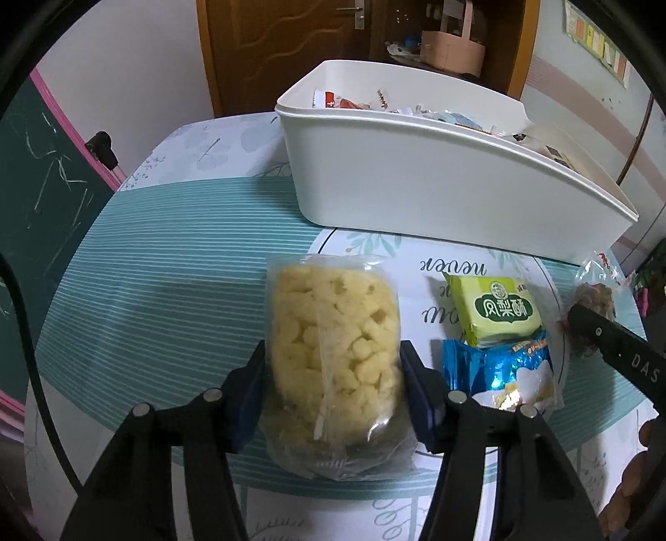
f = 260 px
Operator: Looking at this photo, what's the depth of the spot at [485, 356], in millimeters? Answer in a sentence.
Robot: The z-distance from the camera to the spot at [485, 356] is 102 millimeters.
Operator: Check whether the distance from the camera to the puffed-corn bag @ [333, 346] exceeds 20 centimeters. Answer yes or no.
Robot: no
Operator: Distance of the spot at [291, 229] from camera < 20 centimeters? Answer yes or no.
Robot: yes
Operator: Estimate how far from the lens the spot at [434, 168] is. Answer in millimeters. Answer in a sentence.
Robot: Looking through the camera, the spot at [434, 168] is about 117 millimeters away.
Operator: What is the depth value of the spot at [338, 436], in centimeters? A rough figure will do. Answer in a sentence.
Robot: Measured from the camera, the spot at [338, 436] is 8 centimeters away.
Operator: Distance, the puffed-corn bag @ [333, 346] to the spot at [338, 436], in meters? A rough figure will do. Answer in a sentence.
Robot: As the crow flies, the puffed-corn bag @ [333, 346] to the spot at [338, 436] is 0.03 meters.
